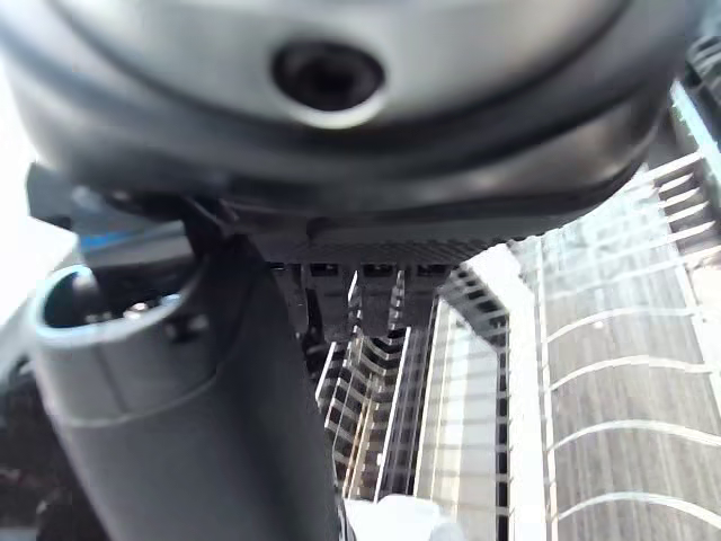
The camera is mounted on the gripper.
i need the depth for point (248, 507) -> Around 6.2 cm.
How far from point (401, 299) is point (309, 233)? -> Around 7.2 cm.
Is point (310, 240) farther from the camera than point (401, 299)? (yes/no) -> No.
What is the depth value of point (381, 302)? -> Around 13.0 cm.
Find the real distance, not the image one, between point (310, 240) and point (381, 302). -> Around 6.3 cm.
